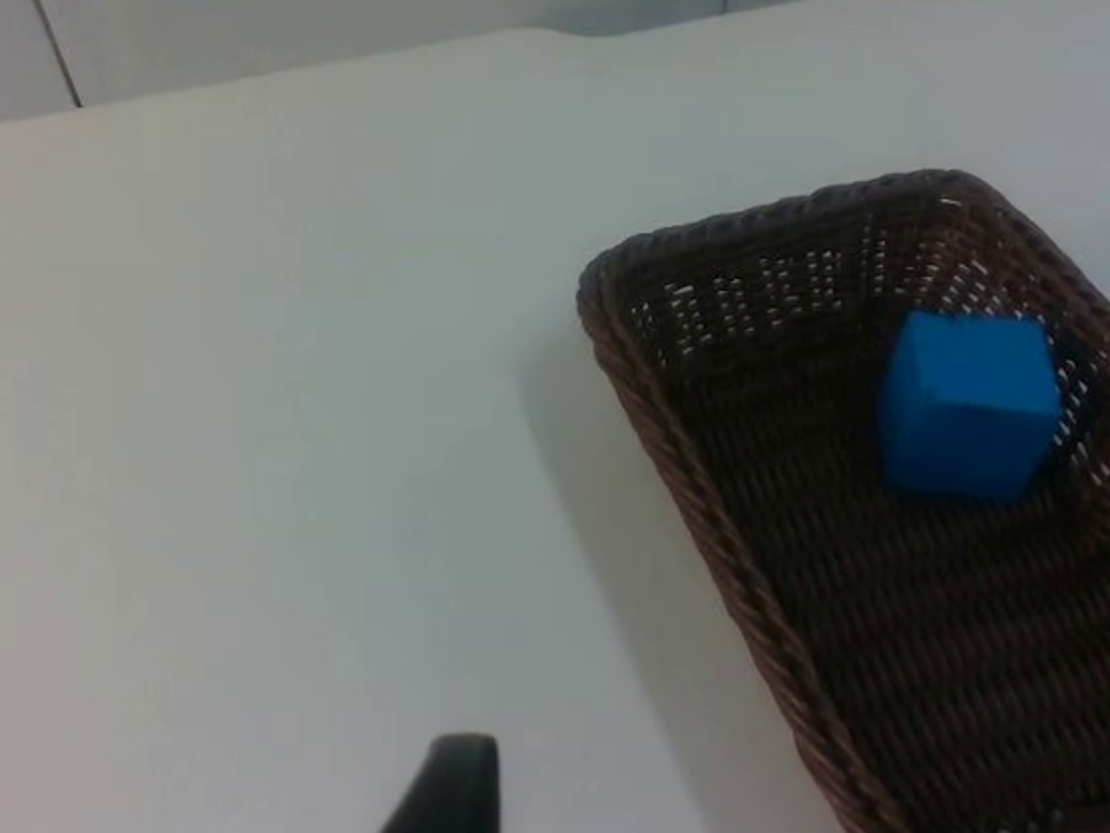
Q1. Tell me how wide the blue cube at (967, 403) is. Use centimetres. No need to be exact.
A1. 7 cm

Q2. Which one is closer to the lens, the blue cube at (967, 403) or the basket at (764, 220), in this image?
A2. the blue cube

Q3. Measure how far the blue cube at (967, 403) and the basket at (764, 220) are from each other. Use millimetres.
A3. 123 mm

